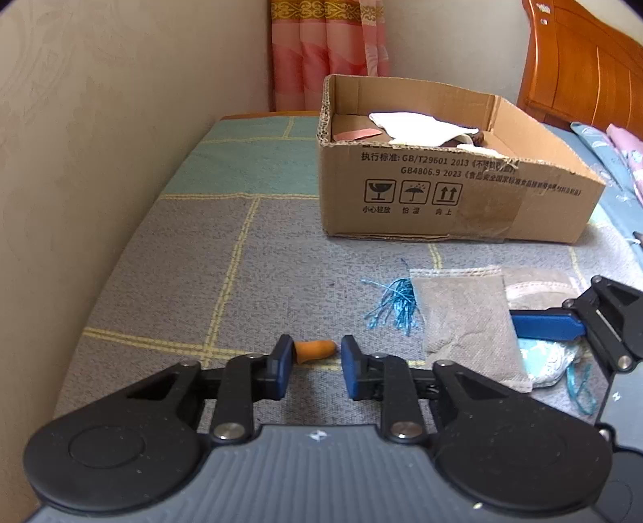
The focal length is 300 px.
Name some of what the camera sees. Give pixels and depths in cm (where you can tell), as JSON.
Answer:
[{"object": "open cardboard box", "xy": [442, 193], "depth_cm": 19.1}, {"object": "wall", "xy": [99, 140], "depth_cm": 19.0}, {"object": "wooden headboard", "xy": [584, 72]}, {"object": "pink curtain", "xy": [329, 51], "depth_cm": 64.1}, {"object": "grey checked cloth", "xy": [180, 282], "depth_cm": 20.0}]

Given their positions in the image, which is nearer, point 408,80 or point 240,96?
point 408,80

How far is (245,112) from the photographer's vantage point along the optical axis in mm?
550

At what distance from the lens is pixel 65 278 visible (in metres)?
0.17

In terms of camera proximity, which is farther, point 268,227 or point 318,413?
point 268,227

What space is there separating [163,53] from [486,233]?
380 millimetres

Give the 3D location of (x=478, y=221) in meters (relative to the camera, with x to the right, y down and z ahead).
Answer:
(0.120, -0.031, 0.207)

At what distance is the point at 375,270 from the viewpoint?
20.5cm

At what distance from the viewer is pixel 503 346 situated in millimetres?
140

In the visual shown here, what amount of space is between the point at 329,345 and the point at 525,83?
125.5cm

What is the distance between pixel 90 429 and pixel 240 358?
59mm

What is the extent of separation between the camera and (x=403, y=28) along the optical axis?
2.795 ft

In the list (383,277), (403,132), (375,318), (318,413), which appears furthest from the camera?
(403,132)

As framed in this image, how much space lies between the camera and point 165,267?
210 millimetres

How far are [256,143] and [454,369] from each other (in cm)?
33.4

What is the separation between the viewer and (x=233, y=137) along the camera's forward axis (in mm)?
358

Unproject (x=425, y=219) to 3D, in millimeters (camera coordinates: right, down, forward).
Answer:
(75, -30, 209)

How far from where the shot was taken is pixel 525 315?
147mm
